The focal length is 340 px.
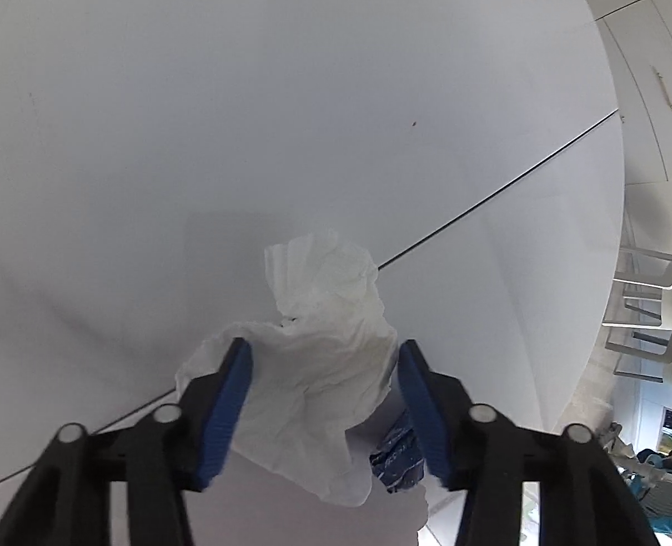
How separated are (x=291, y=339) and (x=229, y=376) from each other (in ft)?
0.08

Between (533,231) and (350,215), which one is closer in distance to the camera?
(350,215)

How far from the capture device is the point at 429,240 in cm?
14.4

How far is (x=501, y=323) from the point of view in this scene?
160 mm

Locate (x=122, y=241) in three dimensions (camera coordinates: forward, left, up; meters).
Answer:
(0.110, 0.080, 0.012)

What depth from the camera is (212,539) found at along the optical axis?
0.13 m

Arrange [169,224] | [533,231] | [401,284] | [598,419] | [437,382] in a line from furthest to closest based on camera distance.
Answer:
[598,419]
[533,231]
[401,284]
[169,224]
[437,382]

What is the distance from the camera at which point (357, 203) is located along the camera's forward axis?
0.439ft

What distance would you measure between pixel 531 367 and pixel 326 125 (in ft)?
0.56

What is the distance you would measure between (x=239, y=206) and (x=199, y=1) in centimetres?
10.0

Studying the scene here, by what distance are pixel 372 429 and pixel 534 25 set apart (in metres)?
0.27

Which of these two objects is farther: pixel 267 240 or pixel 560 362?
pixel 560 362

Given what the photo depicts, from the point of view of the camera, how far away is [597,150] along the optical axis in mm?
180

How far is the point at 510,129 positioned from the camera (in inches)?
6.07

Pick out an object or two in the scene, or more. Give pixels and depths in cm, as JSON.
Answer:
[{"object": "round white table", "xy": [218, 128], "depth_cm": 11.7}, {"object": "crumpled white tissue", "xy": [324, 350], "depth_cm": 10.5}]

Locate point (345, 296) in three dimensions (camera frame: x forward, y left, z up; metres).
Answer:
(0.107, -0.003, -0.007)

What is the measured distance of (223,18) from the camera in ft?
0.37

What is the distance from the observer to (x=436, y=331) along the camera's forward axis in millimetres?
148
